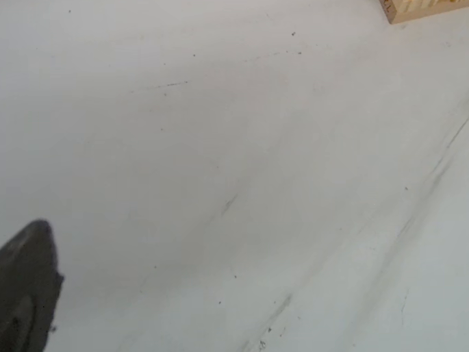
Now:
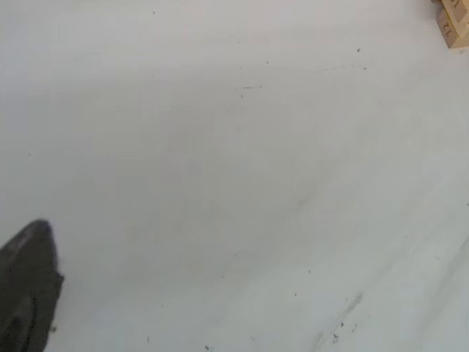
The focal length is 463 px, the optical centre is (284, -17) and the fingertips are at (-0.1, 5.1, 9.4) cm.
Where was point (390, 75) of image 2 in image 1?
[326, 58]
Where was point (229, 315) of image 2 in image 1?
[147, 331]
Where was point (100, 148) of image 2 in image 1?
[8, 163]
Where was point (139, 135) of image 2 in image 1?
[51, 145]
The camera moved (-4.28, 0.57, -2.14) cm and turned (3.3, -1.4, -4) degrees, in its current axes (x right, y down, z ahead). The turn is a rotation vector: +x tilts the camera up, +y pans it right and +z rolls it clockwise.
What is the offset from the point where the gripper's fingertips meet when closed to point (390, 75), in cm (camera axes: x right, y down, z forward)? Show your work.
Match in image 1: (326, 58)
Lens distortion: small
Without the rotation = (326, 58) rotated by (-3.3, 1.4, 4) degrees = (332, 89)
Parallax in x = 332 - 390 = -58 px
Pixels from centre = 332 - 284 = 48 px
Depth = (focal length × move right - pixels from centre × move ahead) / parallax = (463 × (-4.28) - 48 × (-2.14)) / (-58) = (-1981.64 - (-102.72)) / (-58) = -1878.92 / (-58) = 32.4 cm
Right of the camera ≈ 7.4 cm
Down from the camera ≈ 6.0 cm
From the fingertips = (right, down, depth) - fingertips = (7.4, 6.0, 32.4) - (-0.1, 5.1, 9.4) = (7.5, 0.9, 23.0) cm
Between the fingers? no
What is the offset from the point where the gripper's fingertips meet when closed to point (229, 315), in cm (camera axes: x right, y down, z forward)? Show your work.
Match in image 1: (147, 331)
Lens distortion: small
Without the rotation = (147, 331) rotated by (-3.3, 1.4, 4) degrees = (127, 361)
Parallax in x = 127 - 229 = -102 px
Pixels from centre = 127 - 284 = -157 px
Depth = (focal length × move right - pixels from centre × move ahead) / parallax = (463 × (-4.28) - (-157) × (-2.14)) / (-102) = (-1981.64 - 335.98) / (-102) = -2317.62 / (-102) = 22.7 cm
Right of the camera ≈ -2.7 cm
Down from the camera ≈ 15.3 cm
From the fingertips = (right, down, depth) - fingertips = (-2.7, 15.3, 22.7) - (-0.1, 5.1, 9.4) = (-2.6, 10.2, 13.3) cm
Between the fingers? no
